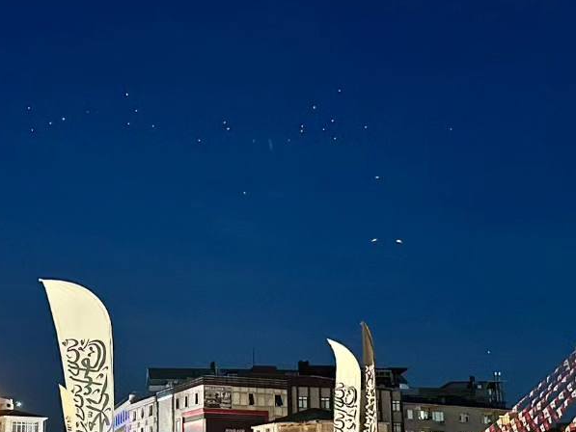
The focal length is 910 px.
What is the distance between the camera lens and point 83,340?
18.1m

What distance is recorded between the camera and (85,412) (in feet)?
57.5

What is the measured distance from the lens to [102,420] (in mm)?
17623

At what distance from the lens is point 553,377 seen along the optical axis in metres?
55.5
